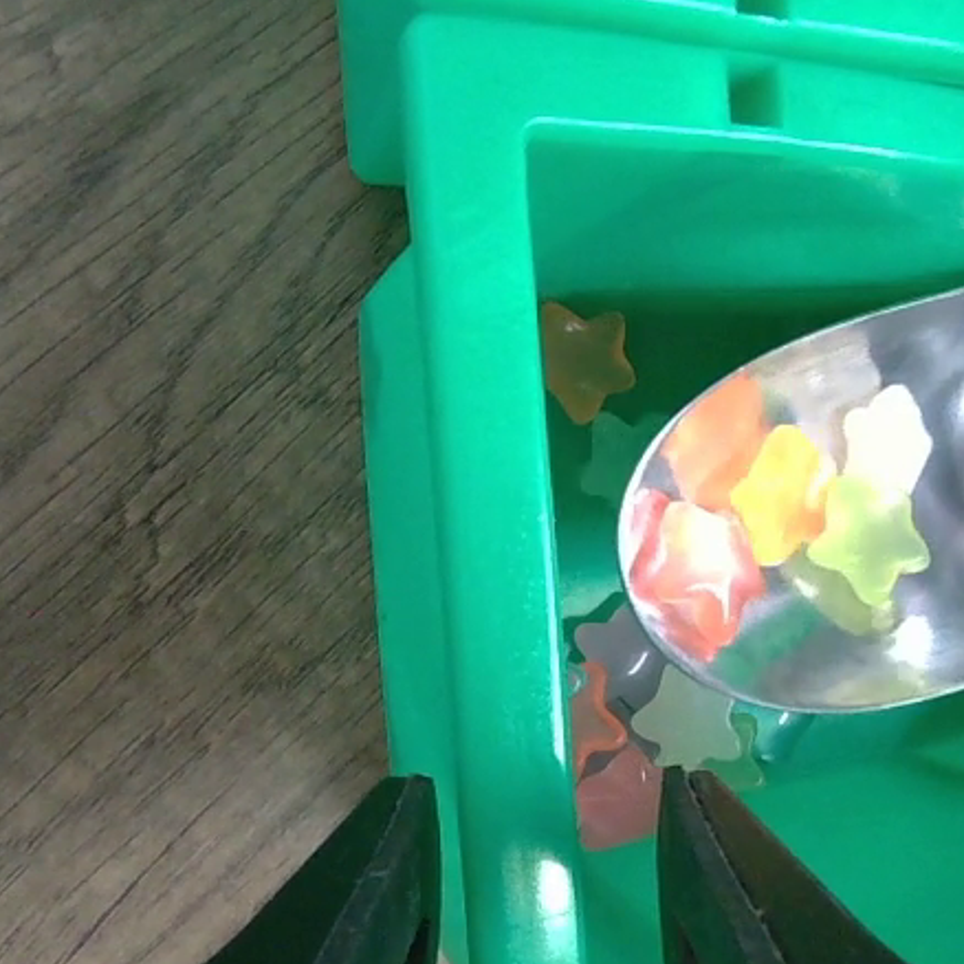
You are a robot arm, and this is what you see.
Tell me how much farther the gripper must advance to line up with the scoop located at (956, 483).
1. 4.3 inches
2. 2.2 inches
2. 2.2 inches
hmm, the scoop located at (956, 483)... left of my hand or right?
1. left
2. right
2. right
